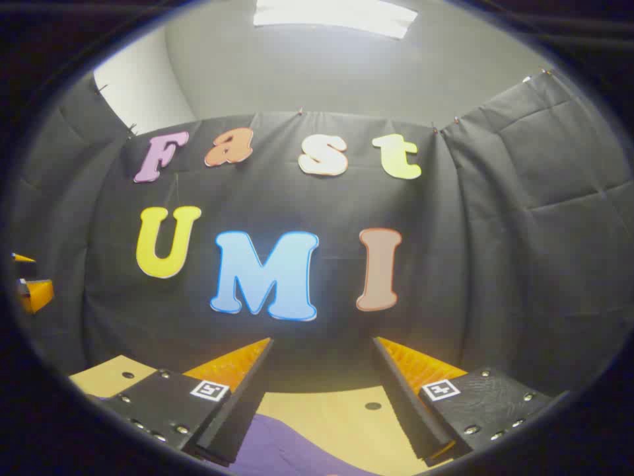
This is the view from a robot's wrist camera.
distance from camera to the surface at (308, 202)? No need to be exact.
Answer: 80 cm
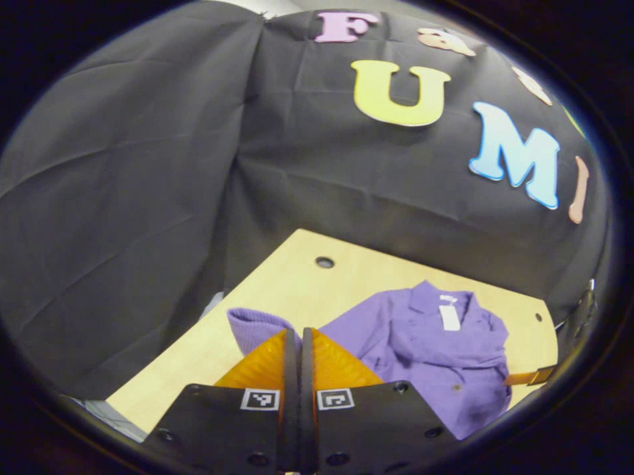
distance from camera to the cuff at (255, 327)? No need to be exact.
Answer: 13 cm
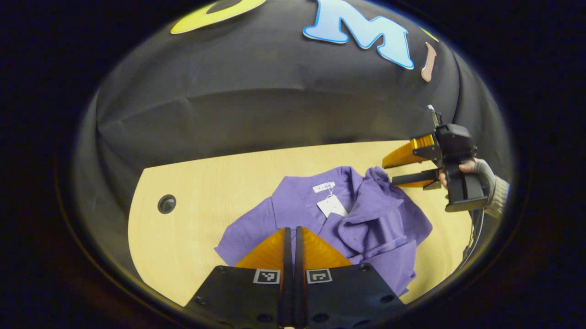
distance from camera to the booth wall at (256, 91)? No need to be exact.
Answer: 28 cm
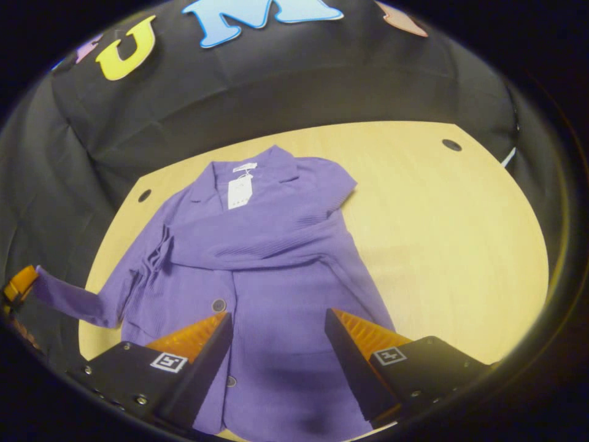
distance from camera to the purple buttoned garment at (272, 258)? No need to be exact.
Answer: 24 cm
